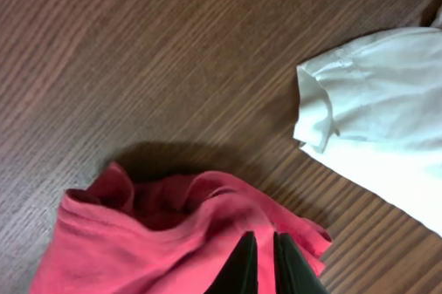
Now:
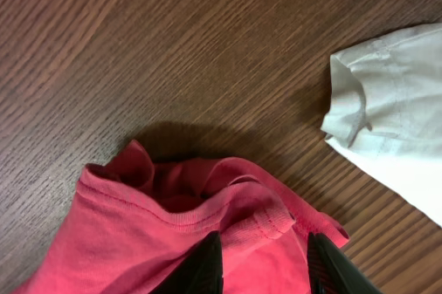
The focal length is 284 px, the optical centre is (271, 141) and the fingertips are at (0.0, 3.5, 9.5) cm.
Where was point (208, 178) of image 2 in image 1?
[187, 193]
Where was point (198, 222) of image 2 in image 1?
[181, 237]
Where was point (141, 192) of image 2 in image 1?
[122, 213]
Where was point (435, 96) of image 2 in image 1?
[398, 98]
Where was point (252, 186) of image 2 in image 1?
[231, 197]
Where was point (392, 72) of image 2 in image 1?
[355, 78]
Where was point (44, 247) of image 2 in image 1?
[31, 276]
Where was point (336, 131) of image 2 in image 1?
[309, 138]
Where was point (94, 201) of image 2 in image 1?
[76, 225]
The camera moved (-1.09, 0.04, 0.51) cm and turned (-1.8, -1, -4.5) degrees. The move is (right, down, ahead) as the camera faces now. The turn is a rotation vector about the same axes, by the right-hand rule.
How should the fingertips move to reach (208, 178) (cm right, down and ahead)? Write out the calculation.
Same point in image 1: (187, 193)
Lens distortion: small
Without the rotation = (187, 193) rotated by (1.8, 1, 4.5) degrees = (189, 177)
Parallax in x = 189 - 208 = -19 px
Pixels from centre = 189 - 271 = -82 px
Depth = (focal length × move right - pixels from centre × move ahead) / parallax = (284 × (-1.09) - (-82) × 0.51) / (-19) = (-309.56 - (-41.82)) / (-19) = -267.74 / (-19) = 14.1 cm
Right of the camera = (x - centre x) × depth / focal length = (208 - 271) × 14.1 / 284 = -3.1 cm
Down from the camera = (y - centre y) × depth / focal length = (178 - 141) × 14.1 / 284 = 1.8 cm
From the fingertips = (right, down, depth) - fingertips = (-3.1, 1.8, 14.1) - (0.0, 3.5, 9.5) = (-3.1, -1.7, 4.6) cm
If I closed now, would that point be between the fingertips? no
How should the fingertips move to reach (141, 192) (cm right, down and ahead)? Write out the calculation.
Same point in image 1: (122, 213)
Lens distortion: small, but the point shifts too little to triangulate reliably
Estimated depth ≈ 13.2 cm
Right of the camera = (x - centre x) × depth / focal length = (141 - 271) × 13.2 / 284 = -6.0 cm
Down from the camera = (y - centre y) × depth / focal length = (192 - 141) × 13.2 / 284 = 2.4 cm
From the fingertips = (right, down, depth) - fingertips = (-6.0, 2.4, 13.2) - (0.0, 3.5, 9.5) = (-6.0, -1.1, 3.7) cm
If I closed now, would that point be between the fingertips? no
